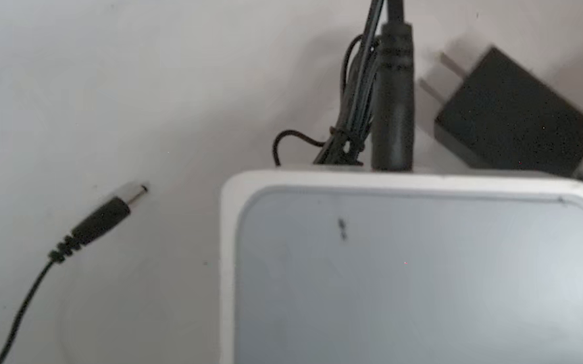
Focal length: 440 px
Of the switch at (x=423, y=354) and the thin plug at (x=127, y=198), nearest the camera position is the switch.
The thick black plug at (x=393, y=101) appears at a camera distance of 7.9cm.
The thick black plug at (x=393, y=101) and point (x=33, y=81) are 18.7cm apart.
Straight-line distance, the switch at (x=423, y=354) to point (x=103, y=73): 18.3cm.
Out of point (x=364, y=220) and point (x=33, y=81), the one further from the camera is point (x=33, y=81).
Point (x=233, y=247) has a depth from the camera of 8.3cm.
